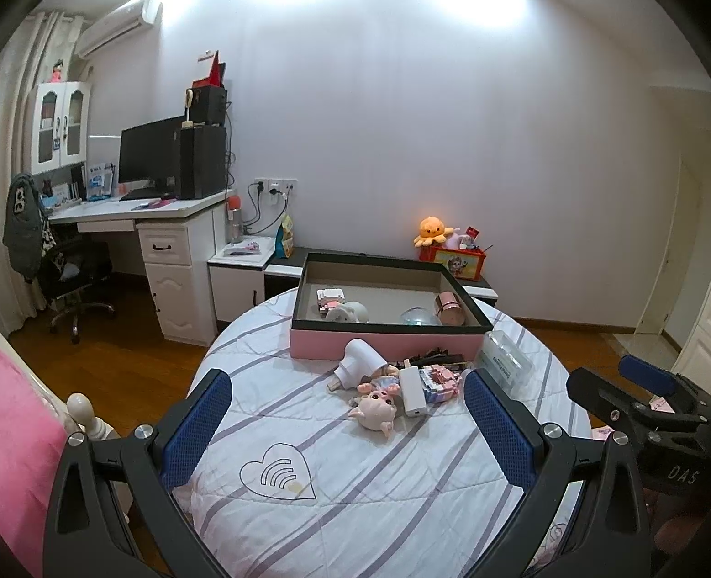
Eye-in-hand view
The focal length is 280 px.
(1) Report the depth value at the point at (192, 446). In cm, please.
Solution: Its depth is about 7cm.
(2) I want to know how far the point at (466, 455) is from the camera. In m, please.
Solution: About 0.24m from the camera.
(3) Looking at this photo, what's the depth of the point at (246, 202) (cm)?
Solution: It's about 148cm away.
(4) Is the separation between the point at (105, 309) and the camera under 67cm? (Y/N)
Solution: N
